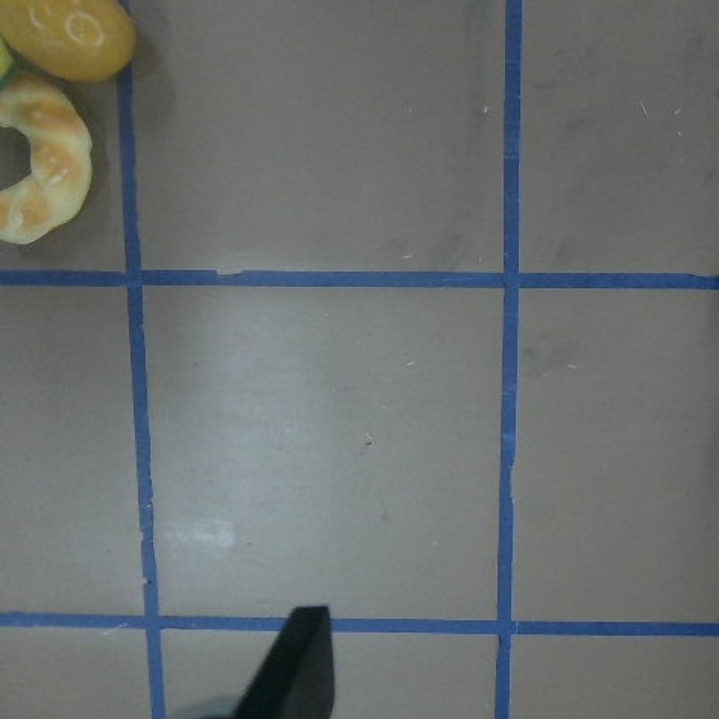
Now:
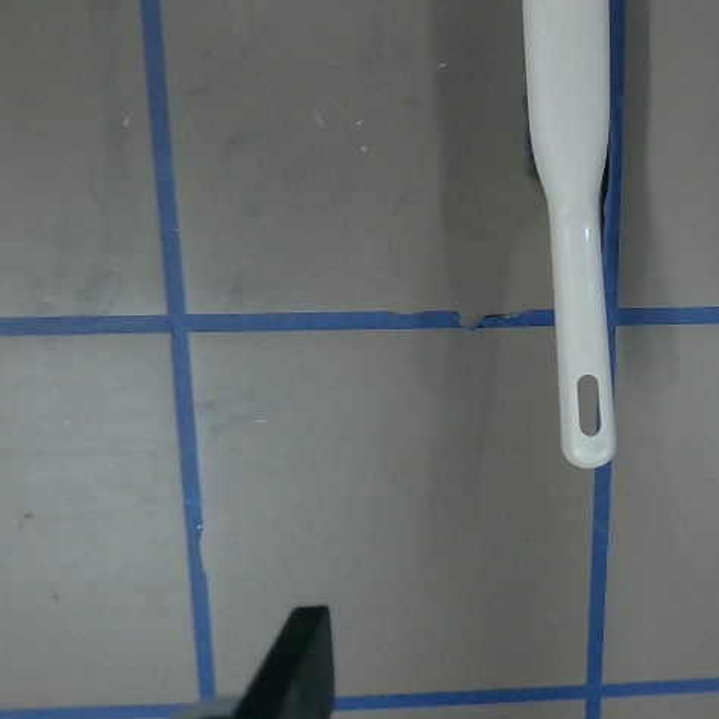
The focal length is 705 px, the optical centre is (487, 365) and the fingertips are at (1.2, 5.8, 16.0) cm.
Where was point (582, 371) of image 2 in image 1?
out of view
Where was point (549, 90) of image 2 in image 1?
out of view
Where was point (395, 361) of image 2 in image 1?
[691, 317]
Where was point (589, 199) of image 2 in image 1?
out of view
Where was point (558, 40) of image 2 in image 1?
out of view
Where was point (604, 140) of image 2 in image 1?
out of view
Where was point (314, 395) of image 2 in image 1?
[619, 345]
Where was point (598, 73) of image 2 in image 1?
out of view
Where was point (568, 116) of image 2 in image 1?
out of view
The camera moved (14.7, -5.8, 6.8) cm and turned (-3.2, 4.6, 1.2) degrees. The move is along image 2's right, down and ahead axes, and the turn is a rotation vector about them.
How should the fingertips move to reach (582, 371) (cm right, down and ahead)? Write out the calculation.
Match in image 1: out of view, so can't triangulate
Depth by eye ≈ 32.2 cm
Right of the camera = (x - centre x) · depth / focal length = (582 - 487) · 32.2 / 705 = 4.3 cm
Down from the camera = (y - centre y) · depth / focal length = (371 - 365) · 32.2 / 705 = 0.3 cm
From the fingertips = (right, down, depth) - fingertips = (4.3, 0.3, 32.2) - (1.2, 5.8, 16.0) = (3.1, -5.5, 16.2) cm
Between the fingers? no
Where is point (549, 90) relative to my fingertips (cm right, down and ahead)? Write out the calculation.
Match in image 1: out of view, so can't triangulate
Depth by eye ≈ 32.3 cm
Right of the camera = (x - centre x) · depth / focal length = (549 - 487) · 32.3 / 705 = 2.8 cm
Down from the camera = (y - centre y) · depth / focal length = (90 - 365) · 32.3 / 705 = -12.6 cm
From the fingertips = (right, down, depth) - fingertips = (2.8, -12.6, 32.3) - (1.2, 5.8, 16.0) = (1.6, -18.4, 16.3) cm
Between the fingers? no
